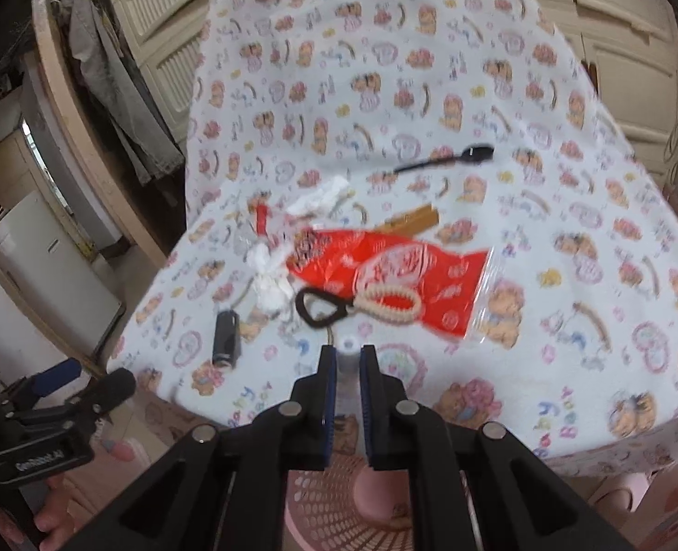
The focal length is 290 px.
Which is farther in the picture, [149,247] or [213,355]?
[149,247]

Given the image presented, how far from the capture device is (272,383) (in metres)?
0.159

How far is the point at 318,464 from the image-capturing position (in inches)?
2.43

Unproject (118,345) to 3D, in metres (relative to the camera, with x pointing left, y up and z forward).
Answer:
(0.248, -0.076, 0.239)

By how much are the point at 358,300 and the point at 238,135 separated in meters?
0.358

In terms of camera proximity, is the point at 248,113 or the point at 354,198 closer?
the point at 354,198

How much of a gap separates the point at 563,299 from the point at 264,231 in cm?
23.1

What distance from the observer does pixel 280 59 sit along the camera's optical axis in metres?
0.315

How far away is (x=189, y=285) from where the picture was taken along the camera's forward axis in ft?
0.881

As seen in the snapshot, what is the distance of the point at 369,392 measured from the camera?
87mm

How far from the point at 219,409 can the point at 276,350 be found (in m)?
0.055

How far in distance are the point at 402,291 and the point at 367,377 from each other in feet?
0.247

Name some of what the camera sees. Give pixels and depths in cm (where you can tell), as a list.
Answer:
- brown stick [414, 220]: 20.9 cm
- pink mesh basket [330, 523]
- red wrapper [395, 269]: 17.2 cm
- black spoon [446, 157]: 27.6 cm
- black cylinder [226, 338]: 18.3 cm

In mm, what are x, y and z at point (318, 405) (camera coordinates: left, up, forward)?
(6, -39, 80)

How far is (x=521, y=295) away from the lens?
0.146 meters

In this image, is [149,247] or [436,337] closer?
[436,337]

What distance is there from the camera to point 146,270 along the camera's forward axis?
1.391 metres

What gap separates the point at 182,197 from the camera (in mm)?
847
